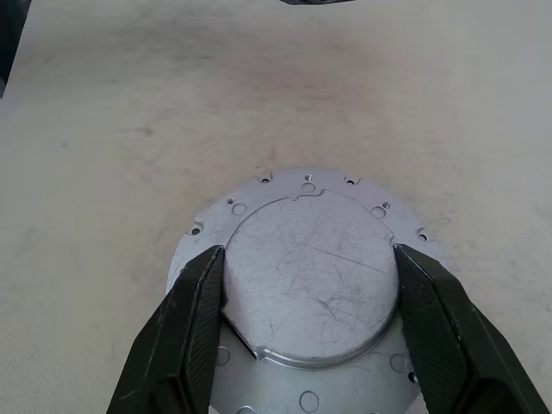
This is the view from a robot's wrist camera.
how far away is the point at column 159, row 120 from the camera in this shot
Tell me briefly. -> I'd estimate 19.6cm.
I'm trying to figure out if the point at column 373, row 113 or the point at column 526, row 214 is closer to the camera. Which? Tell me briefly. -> The point at column 526, row 214, I think.
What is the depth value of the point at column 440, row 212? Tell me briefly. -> I'd estimate 15.4cm.
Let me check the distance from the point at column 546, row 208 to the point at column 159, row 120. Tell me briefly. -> I get 20.3cm.
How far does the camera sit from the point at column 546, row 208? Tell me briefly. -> 15.4cm or so.
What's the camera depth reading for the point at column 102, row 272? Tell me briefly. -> The camera is 13.9cm from the point at column 102, row 272.
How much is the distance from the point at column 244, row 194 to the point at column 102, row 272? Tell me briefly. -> ~7.0cm
